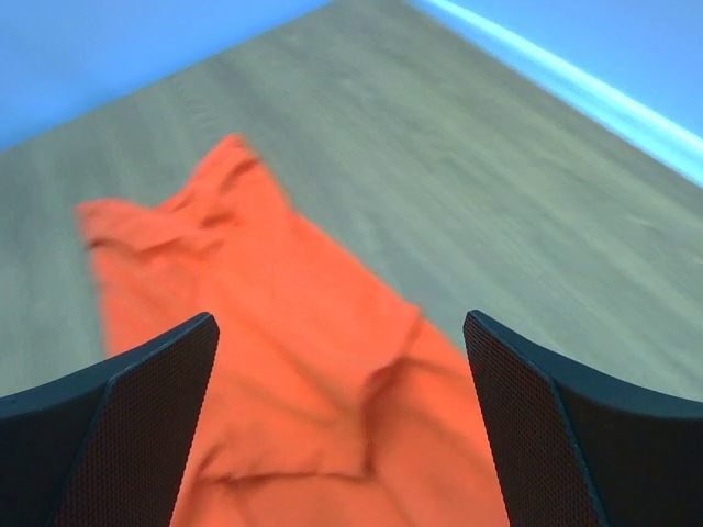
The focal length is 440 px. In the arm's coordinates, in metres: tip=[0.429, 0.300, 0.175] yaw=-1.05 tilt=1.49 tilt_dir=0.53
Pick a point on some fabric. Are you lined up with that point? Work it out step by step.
Fabric: at (341, 417)
Where the gripper would land if lowered vertically: (374, 437)
Error right in the image ≈ -0.021 m
Error up in the image ≈ 0.012 m
Image right, in the arm's axes = (cos(yaw), sin(yaw)) = (cos(-1.05), sin(-1.05)) = (0.498, -0.867)
Image up, in the arm's axes = (-sin(yaw), cos(yaw)) = (0.867, 0.498)
Move = error right × image right + error up × image up = -0.021 × (0.498, -0.867) + 0.012 × (0.867, 0.498) = (0.000, 0.024) m
New position = tip + move = (0.429, 0.300) + (0.000, 0.024) = (0.429, 0.324) m
Distance to move = √(0.000² + 0.024²) = 0.024 m
Lined up (within 0.02 m)? 0.024 ≥ 0.02, so no
